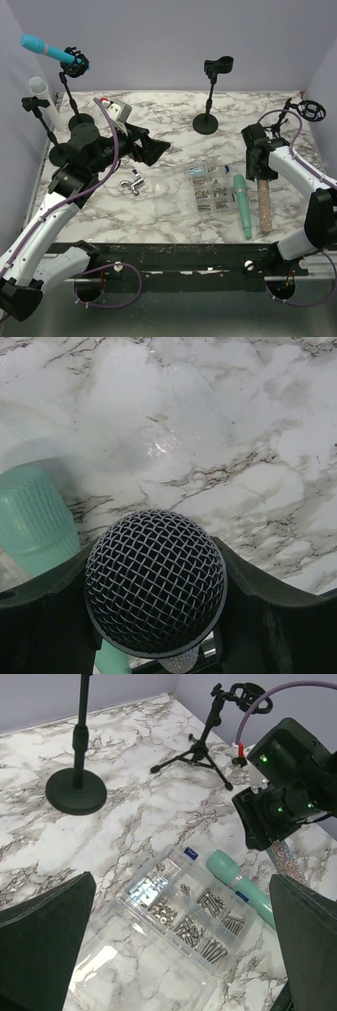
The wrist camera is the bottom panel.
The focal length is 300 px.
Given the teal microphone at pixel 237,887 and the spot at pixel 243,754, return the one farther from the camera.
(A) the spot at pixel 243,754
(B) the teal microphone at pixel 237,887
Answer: (B) the teal microphone at pixel 237,887
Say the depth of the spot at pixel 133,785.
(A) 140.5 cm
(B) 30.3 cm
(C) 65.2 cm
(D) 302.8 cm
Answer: (C) 65.2 cm
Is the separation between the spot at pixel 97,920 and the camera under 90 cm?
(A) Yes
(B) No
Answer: (A) Yes
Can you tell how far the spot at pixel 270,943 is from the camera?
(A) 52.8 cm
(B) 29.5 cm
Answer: (A) 52.8 cm
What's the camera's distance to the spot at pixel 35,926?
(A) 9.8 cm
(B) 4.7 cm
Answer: (A) 9.8 cm
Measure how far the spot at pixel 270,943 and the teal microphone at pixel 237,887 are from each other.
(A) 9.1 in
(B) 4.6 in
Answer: (B) 4.6 in
